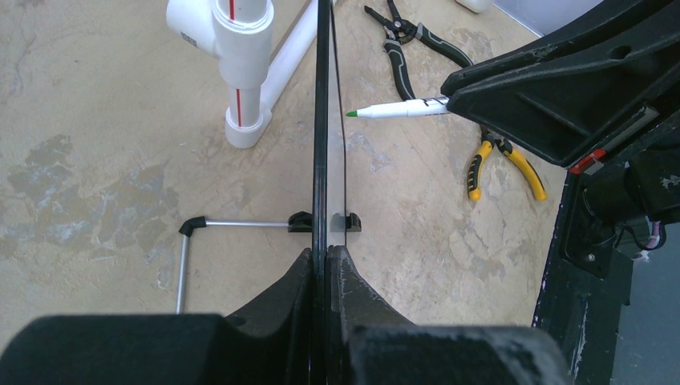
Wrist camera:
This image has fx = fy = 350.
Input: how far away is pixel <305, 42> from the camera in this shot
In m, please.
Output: Approximately 0.390 m.
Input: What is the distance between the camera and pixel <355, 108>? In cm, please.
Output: Approximately 40.9 cm.
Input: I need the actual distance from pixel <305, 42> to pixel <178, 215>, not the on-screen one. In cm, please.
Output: Approximately 23.2 cm.
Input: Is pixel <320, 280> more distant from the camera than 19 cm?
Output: No.
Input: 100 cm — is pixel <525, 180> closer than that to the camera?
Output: Yes.
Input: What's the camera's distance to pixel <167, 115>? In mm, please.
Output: Approximately 344 mm.
